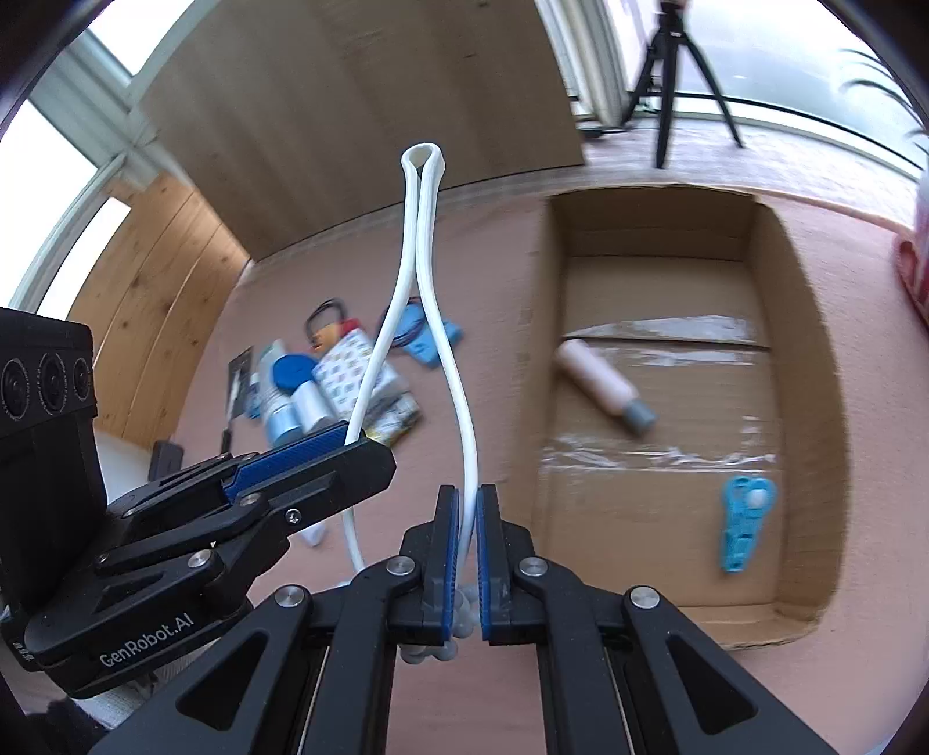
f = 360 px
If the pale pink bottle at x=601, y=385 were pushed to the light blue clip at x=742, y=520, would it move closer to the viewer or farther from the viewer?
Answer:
Closer.
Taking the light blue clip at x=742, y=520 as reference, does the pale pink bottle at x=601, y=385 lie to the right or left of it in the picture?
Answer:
Left.
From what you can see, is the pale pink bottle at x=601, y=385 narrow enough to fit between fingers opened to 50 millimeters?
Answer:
Yes.
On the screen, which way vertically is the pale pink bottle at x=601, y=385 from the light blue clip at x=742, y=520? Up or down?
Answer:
Up.
